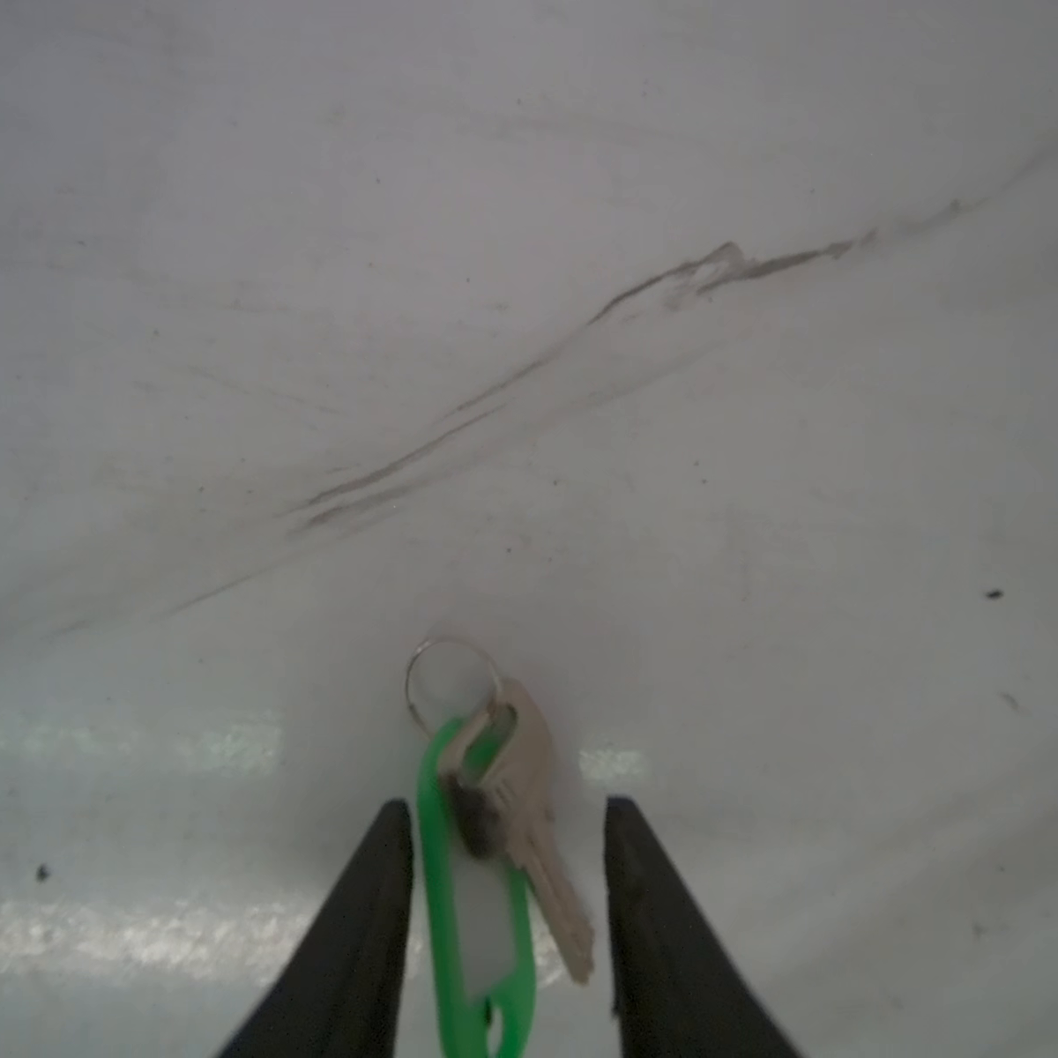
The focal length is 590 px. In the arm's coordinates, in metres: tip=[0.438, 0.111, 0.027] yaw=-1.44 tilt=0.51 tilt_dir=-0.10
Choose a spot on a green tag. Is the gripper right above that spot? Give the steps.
Green tag: pixel (511, 997)
Where the gripper would land: (494, 828)
Error right in the picture ≈ 0.003 m
Error up in the picture ≈ -0.029 m
Picture right, in the arm's axes = (cos(yaw), sin(yaw)) = (cos(-1.44), sin(-1.44)) = (0.130, -0.991)
Picture up, in the arm's axes = (-sin(yaw), cos(yaw)) = (0.991, 0.130)
Move = error right · picture right + error up · picture up = 0.003 · (0.130, -0.991) + (-0.029) · (0.991, 0.130) = (-0.028, -0.007) m
New position = tip + move = (0.438, 0.111) + (-0.028, -0.007) = (0.410, 0.104) m
Length of the move = √((-0.028)² + (-0.007)²) = 0.029 m
Lined up (within 0.02 m)? 0.029 ≥ 0.02, so no
